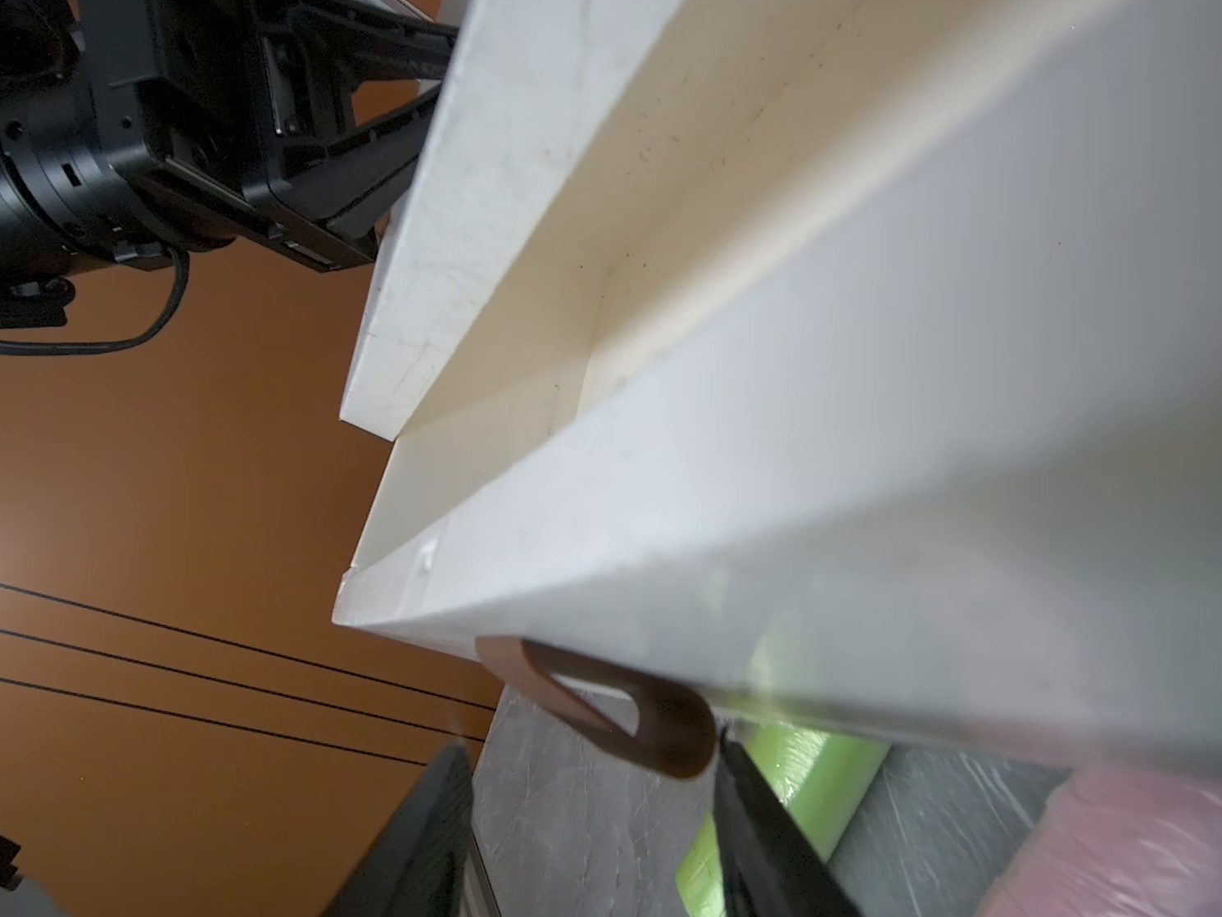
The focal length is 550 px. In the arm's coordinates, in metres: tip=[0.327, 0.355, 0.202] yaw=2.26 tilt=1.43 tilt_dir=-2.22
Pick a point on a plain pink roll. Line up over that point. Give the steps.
Plain pink roll: pixel (1163, 867)
Where the gripper would land: (1053, 895)
Offset right in the image ~ 0.026 m
Offset up in the image ~ 0.000 m
Image right, in the arm's axes = (cos(yaw), sin(yaw)) = (cos(2.26), sin(2.26)) = (-0.636, 0.772)
Image up, in the arm's axes = (-sin(yaw), cos(yaw)) = (-0.772, -0.636)
Move = offset right * image right + offset up * image up = 0.026 * (-0.636, 0.772) + 0.000 * (-0.772, -0.636) = (-0.017, 0.020) m
New position = tip + move = (0.327, 0.355) + (-0.017, 0.020) = (0.310, 0.375) m
Distance to move = sqrt((-0.017)**2 + 0.020**2) = 0.026 m
Lined up to begin with (within 0.02 m)? 0.026 >= 0.02, so no
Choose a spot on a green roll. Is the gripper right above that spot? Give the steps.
Green roll: pixel (819, 768)
Where the gripper would land: (1053, 895)
Offset right in the image ~ -0.064 m
Offset up in the image ~ 0.050 m
Image right, in the arm's axes = (cos(yaw), sin(yaw)) = (cos(2.26), sin(2.26)) = (-0.636, 0.772)
Image up, in the arm's axes = (-sin(yaw), cos(yaw)) = (-0.772, -0.636)
Move = offset right * image right + offset up * image up = -0.064 * (-0.636, 0.772) + 0.050 * (-0.772, -0.636) = (0.002, -0.081) m
New position = tip + move = (0.327, 0.355) + (0.002, -0.081) = (0.329, 0.274) m
Distance to move = sqrt(0.002**2 + (-0.081)**2) = 0.081 m
Lined up (within 0.02 m)? 0.081 >= 0.02, so no
